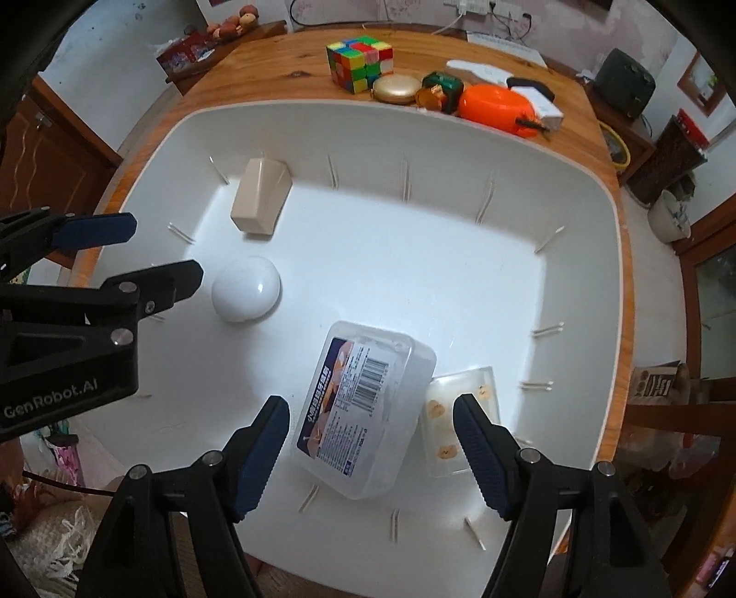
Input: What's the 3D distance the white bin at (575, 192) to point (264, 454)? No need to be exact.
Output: 21 centimetres or so.
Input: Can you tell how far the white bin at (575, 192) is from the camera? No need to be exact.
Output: 13 centimetres, roughly.
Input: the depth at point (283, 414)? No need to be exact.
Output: Its depth is about 11 centimetres.
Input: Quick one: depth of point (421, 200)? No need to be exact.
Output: Its depth is about 19 centimetres.
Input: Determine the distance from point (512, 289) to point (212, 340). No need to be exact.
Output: approx 23 centimetres
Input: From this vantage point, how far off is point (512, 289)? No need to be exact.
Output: It's about 18 centimetres away.
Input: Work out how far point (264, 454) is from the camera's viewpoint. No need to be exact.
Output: Depth: 8 centimetres.
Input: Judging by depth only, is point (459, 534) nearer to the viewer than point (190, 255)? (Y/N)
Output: Y
